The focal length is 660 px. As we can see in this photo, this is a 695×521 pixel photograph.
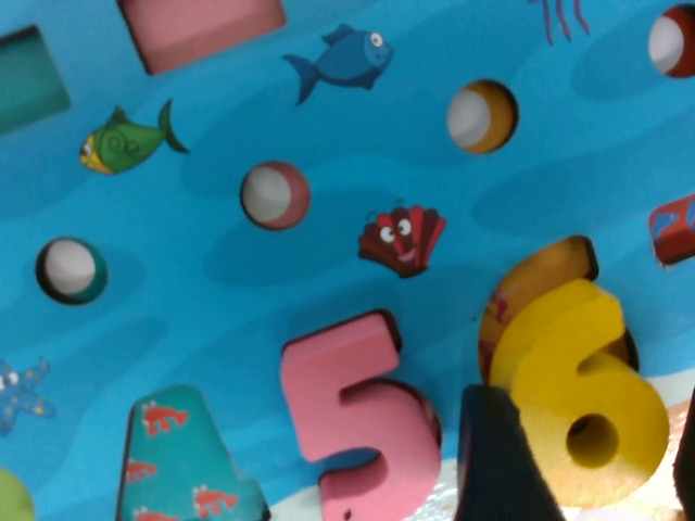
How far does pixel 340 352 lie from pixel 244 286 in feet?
0.070

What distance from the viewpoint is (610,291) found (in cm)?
12.6

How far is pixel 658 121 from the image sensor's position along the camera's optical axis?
119 mm

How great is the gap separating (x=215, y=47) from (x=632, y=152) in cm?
7.6

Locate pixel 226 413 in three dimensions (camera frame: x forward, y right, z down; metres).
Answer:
(0.127, -0.024, 0.028)

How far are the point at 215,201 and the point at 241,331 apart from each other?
0.025 m

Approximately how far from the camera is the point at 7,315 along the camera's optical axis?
0.121 m

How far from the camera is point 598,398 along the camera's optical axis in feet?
0.374

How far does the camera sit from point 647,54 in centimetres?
11.6

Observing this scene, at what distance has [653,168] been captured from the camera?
121 millimetres

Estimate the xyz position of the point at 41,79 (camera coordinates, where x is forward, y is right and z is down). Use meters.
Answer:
(0.113, -0.052, -0.032)

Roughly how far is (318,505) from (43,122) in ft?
0.287

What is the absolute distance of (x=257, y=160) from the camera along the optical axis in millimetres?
116

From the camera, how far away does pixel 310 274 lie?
121 millimetres

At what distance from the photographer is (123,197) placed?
117 mm

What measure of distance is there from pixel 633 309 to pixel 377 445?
5.5cm

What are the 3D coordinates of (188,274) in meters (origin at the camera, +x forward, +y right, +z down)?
(0.120, -0.029, 0.001)
